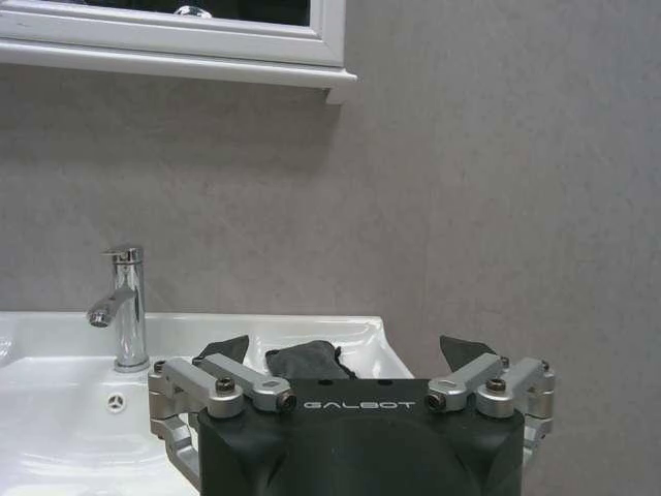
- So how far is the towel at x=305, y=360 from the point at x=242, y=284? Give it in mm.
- approximately 186 millimeters
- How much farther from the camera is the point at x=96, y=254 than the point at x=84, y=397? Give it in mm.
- approximately 99 millimeters
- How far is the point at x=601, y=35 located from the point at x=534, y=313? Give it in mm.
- approximately 518 millimeters
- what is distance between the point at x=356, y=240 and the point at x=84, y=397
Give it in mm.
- approximately 472 millimeters
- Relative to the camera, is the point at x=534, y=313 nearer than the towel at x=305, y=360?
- no
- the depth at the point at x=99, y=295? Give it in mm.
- approximately 664 millimeters
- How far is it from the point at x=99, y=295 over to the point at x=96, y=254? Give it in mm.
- approximately 67 millimeters
